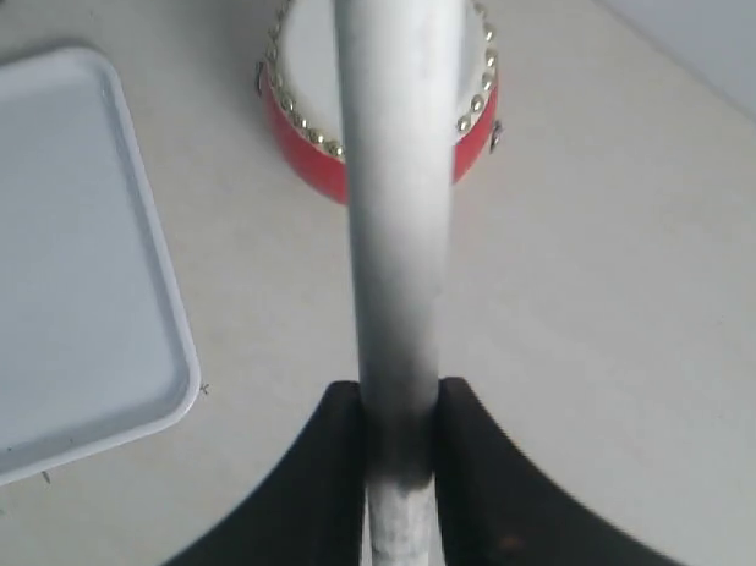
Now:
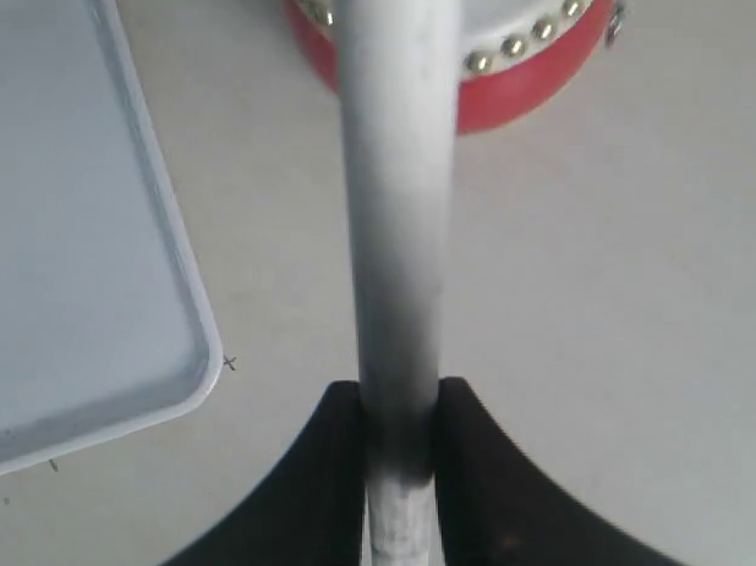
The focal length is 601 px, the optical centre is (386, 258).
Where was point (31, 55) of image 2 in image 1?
[50, 143]
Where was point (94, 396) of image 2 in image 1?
[88, 416]
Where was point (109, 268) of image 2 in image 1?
[107, 310]
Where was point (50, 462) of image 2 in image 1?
[43, 474]
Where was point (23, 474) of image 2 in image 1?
[18, 486]
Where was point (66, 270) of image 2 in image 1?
[70, 312]
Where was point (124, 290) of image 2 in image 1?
[119, 327]
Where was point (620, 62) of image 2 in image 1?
[500, 165]
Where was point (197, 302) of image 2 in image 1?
[181, 336]
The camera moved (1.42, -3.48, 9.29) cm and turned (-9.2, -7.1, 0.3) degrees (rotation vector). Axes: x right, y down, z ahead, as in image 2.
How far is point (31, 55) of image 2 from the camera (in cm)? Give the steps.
Same point in image 1: (50, 143)
Lens distortion: small
Without the rotation = (50, 143) rotated by (9.2, 7.1, -0.3) degrees = (129, 51)
Shift in x = 129 - 31 = 98 px
Pixels from centre = 129 - 386 = -257 px
Depth = (focal length × move right - pixels from centre × move ahead) / shift = (601 × 1.42 - (-257) × 9.29) / 98 = (853.42 - (-2387.53)) / 98 = 3240.95 / 98 = 33.1 cm
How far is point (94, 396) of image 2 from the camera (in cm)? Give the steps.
Same point in image 1: (88, 416)
Lens distortion: small
Without the rotation = (88, 416) rotated by (9.2, 7.1, -0.3) degrees = (183, 312)
Shift in x = 183 - 94 = 89 px
Pixels from centre = 183 - 386 = -203 px
Depth = (focal length × move right - pixels from centre × move ahead) / shift = (601 × 1.42 - (-203) × 9.29) / 89 = (853.42 - (-1885.87)) / 89 = 2739.29 / 89 = 30.8 cm
